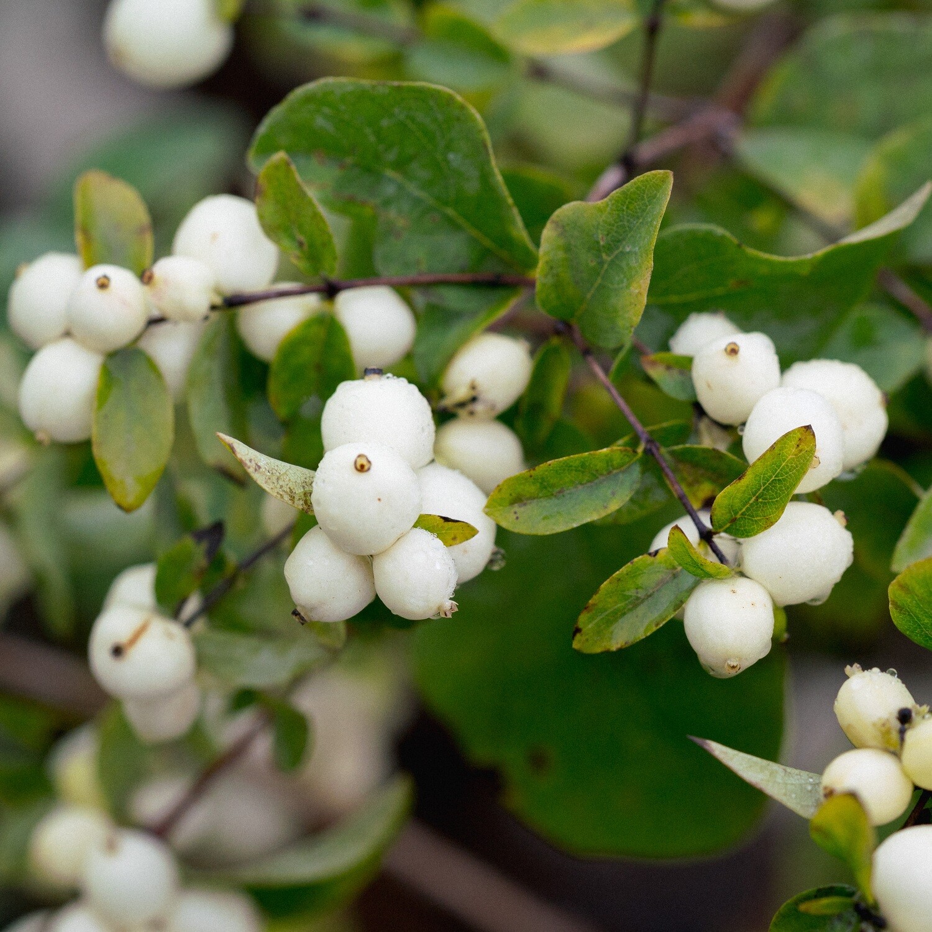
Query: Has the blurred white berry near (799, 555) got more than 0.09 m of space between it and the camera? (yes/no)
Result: yes
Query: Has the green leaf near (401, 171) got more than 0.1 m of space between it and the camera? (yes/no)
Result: yes
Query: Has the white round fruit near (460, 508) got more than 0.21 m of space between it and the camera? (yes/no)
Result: no
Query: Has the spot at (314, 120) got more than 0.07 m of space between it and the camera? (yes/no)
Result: yes
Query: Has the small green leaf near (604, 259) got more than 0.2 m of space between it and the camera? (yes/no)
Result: no
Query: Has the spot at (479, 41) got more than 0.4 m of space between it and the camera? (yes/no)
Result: no
